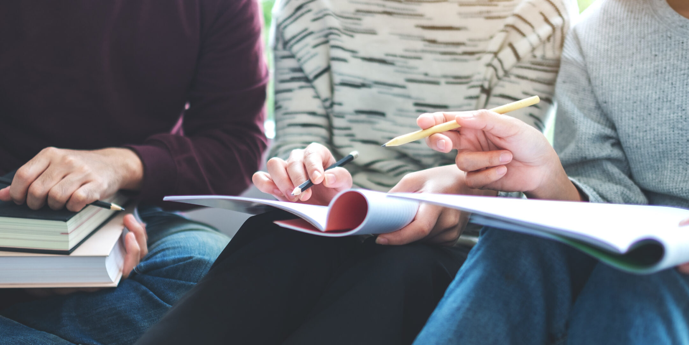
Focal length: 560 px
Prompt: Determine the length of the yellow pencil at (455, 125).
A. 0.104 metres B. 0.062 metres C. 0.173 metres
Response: C.

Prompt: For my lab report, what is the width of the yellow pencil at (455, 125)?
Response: 0.007 metres

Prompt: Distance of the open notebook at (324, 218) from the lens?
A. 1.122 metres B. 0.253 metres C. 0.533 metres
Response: C.

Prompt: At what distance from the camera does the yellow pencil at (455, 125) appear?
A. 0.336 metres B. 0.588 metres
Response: B.

